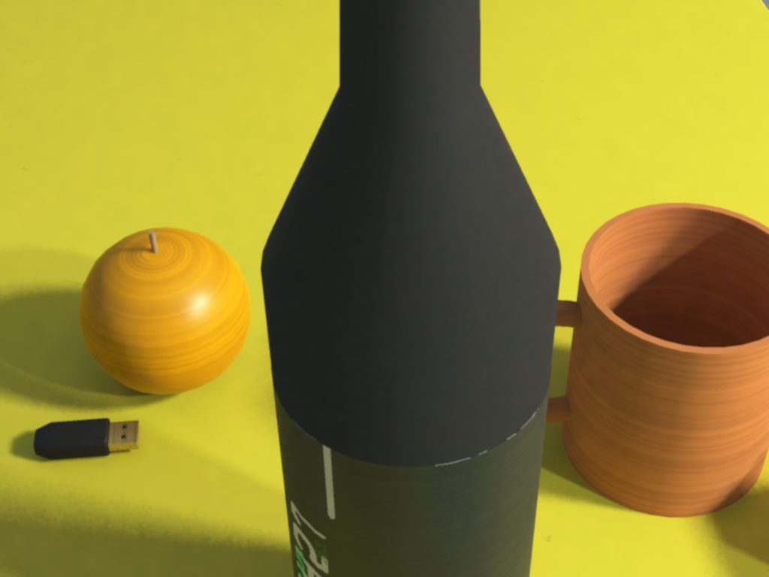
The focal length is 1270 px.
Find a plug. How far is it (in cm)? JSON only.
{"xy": [85, 438], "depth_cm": 51.1}
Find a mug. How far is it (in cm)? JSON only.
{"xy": [658, 392], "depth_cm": 44.7}
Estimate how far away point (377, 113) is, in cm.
27.4
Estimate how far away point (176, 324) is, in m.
0.499
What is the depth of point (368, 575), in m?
0.352
